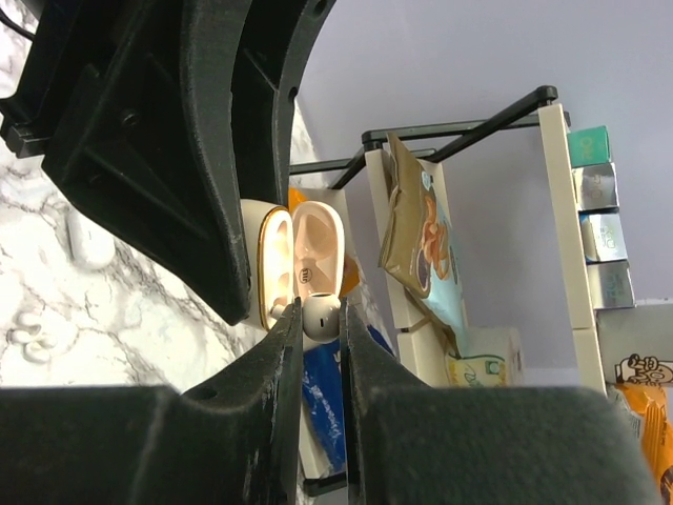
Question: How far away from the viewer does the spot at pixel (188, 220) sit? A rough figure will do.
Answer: roughly 6in

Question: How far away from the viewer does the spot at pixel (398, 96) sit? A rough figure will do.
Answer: roughly 28in

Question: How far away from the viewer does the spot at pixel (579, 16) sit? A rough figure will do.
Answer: roughly 22in

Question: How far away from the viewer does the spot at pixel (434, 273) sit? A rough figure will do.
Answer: roughly 20in

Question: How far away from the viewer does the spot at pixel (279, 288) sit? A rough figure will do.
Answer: roughly 6in

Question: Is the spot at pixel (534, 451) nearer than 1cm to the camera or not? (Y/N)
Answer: N

